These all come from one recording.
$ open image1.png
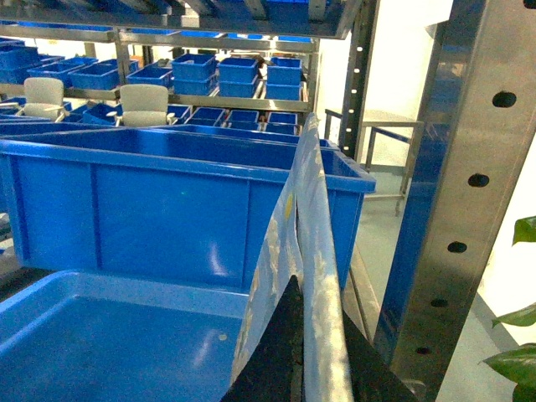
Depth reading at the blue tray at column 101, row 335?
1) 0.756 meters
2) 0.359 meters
2
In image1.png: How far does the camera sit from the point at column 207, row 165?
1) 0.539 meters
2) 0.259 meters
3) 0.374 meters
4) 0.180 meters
3
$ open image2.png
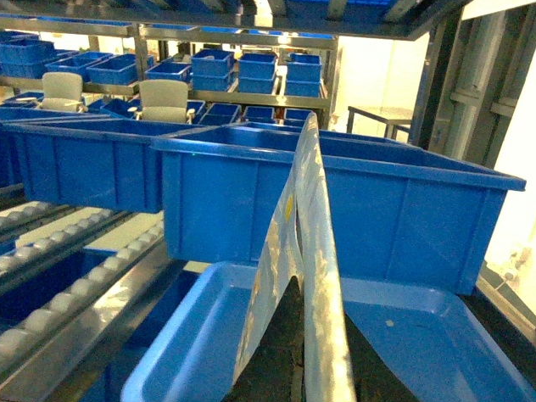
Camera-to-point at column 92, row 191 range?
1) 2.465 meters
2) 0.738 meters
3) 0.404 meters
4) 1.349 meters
2
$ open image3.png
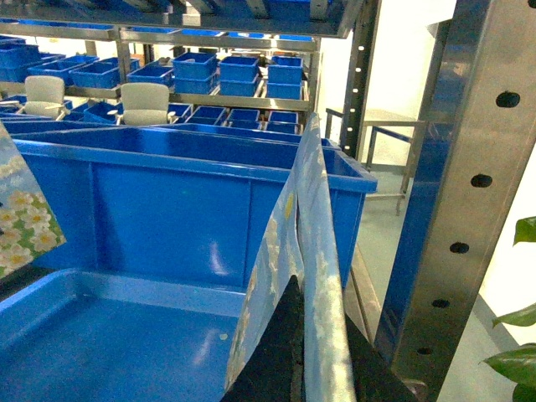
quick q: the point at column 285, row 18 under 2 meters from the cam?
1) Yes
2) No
1
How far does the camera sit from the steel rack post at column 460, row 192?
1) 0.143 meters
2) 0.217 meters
2
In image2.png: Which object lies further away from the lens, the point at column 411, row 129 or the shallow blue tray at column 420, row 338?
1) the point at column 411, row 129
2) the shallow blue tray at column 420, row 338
1
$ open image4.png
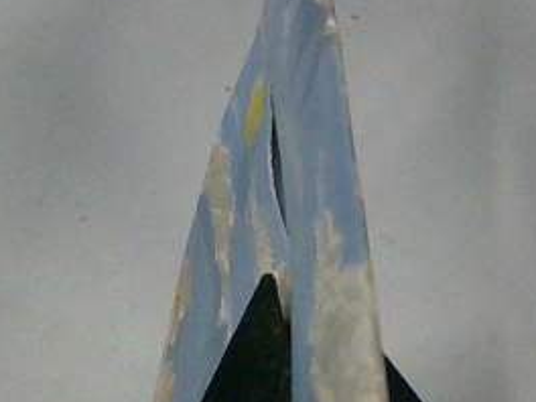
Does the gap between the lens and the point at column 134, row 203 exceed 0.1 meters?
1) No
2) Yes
2
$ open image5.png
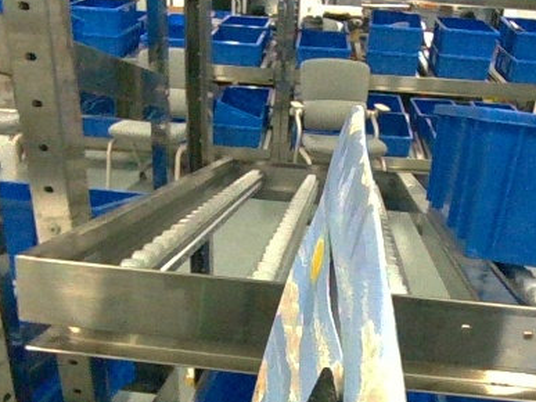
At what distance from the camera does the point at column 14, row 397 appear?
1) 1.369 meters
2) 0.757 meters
2
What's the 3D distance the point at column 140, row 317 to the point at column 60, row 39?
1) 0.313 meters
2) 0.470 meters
1
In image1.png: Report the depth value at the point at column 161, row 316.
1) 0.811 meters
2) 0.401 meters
2
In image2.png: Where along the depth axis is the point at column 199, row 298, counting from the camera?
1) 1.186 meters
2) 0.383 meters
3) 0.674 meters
2
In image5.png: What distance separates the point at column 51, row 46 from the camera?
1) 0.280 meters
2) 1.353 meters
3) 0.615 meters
3
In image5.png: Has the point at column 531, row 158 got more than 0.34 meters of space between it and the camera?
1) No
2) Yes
2
